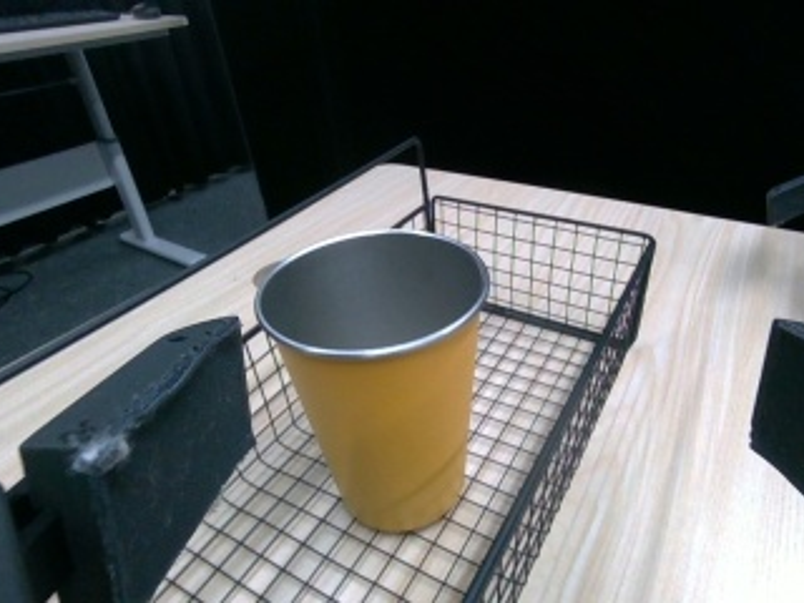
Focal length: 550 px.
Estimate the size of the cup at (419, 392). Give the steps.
Physical span ≈ 12.0 cm
Edges: (345, 236), (462, 483)
Apparent span = √((462 − 345)² + (483 − 236)²) = 273 px
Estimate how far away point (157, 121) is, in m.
2.244
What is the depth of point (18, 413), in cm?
32.3
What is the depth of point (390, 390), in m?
0.177
